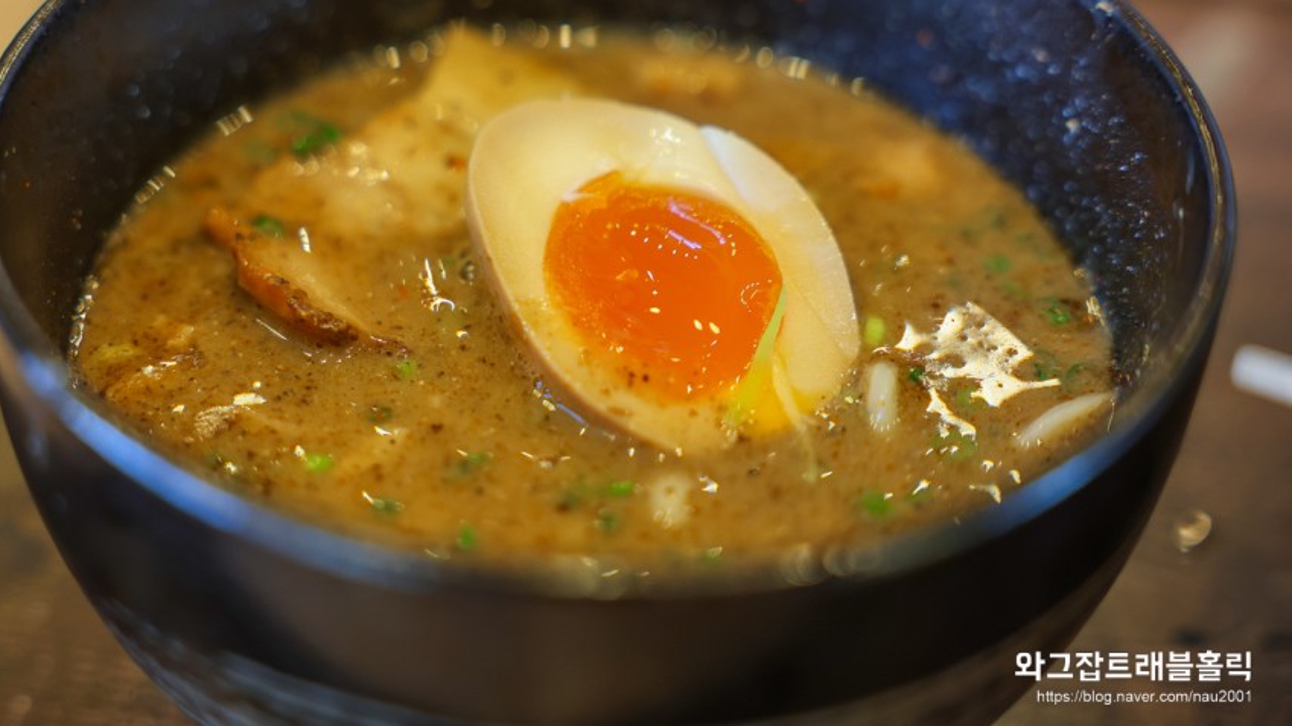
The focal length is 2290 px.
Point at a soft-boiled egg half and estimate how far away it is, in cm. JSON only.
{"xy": [659, 271], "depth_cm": 28.1}
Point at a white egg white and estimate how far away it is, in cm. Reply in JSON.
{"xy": [676, 162], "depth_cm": 29.7}
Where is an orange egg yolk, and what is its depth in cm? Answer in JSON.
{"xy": [662, 283], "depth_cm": 27.9}
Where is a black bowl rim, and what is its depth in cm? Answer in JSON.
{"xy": [582, 568], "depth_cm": 21.2}
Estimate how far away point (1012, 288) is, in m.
0.294
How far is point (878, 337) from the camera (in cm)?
28.2
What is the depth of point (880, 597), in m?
0.215
